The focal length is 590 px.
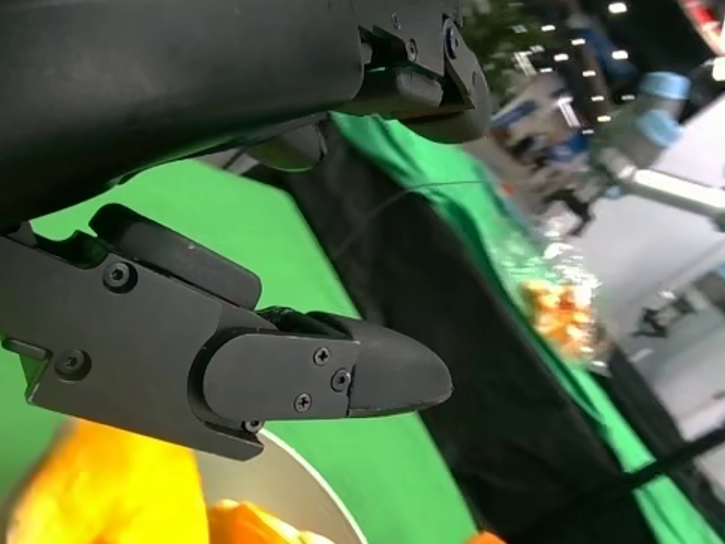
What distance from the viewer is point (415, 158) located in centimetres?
107.6

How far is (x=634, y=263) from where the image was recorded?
185.7 cm

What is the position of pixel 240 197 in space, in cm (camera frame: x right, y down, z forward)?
(-13.9, -8.6, 67.8)

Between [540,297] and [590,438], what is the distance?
0.236 meters

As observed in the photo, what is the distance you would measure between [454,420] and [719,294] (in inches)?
32.77

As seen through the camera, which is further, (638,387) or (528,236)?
(638,387)

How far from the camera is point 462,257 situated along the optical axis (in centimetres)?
95.0

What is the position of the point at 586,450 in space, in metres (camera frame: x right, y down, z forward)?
(0.335, 0.266, 0.875)

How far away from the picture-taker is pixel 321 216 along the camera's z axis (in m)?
1.021

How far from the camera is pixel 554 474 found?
884mm

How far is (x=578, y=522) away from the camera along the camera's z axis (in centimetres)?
84.2

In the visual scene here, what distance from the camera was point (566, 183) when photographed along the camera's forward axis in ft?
3.812

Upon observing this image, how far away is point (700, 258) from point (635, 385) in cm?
71.7

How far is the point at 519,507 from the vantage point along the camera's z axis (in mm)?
884

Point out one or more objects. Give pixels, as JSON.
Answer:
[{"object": "bread", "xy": [113, 540]}, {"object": "bowl", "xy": [331, 519]}]

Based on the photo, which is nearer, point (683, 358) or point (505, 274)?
point (505, 274)

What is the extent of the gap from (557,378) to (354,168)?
0.475 m
